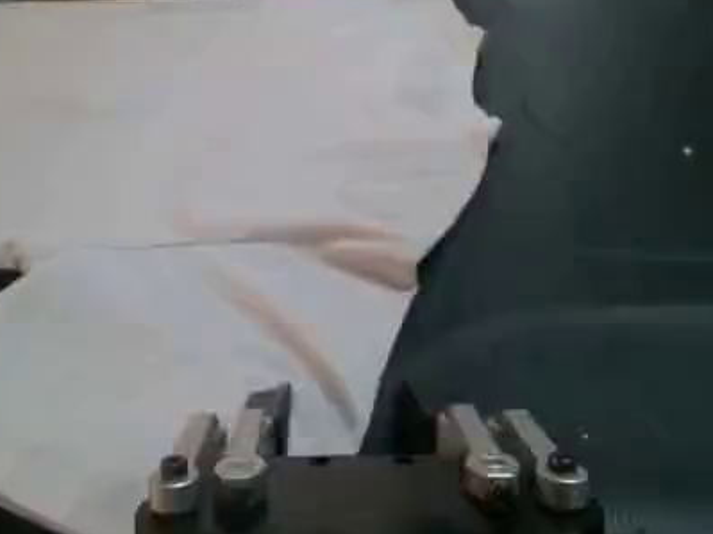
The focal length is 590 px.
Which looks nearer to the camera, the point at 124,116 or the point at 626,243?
the point at 626,243

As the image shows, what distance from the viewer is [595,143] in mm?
318

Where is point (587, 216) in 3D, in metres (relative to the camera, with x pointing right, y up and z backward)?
(0.107, 0.023, -0.276)

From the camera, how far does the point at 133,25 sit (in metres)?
0.480

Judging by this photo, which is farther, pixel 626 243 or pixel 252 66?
pixel 252 66

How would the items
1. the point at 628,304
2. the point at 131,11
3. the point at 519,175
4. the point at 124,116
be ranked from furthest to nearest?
the point at 131,11 → the point at 124,116 → the point at 519,175 → the point at 628,304

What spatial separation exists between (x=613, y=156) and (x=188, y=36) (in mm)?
328

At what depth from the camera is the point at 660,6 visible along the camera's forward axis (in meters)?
0.445

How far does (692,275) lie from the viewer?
0.246 metres

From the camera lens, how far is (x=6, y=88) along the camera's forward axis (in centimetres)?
41.8

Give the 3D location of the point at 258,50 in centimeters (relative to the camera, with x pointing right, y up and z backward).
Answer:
(-7.3, 15.9, -42.2)

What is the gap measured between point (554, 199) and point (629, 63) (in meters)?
0.156

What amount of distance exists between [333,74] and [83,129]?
0.168 m

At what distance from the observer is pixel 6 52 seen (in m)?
0.463

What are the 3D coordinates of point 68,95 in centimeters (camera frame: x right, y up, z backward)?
(-20.6, 12.2, -40.0)

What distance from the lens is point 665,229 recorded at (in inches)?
10.53

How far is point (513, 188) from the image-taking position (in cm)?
29.5

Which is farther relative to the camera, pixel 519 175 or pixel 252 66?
pixel 252 66

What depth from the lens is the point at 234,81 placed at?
392mm

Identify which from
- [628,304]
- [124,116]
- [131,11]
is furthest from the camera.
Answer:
[131,11]

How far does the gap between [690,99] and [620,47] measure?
0.248ft

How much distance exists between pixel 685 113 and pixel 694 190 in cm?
7.3

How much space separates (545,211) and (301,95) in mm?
175
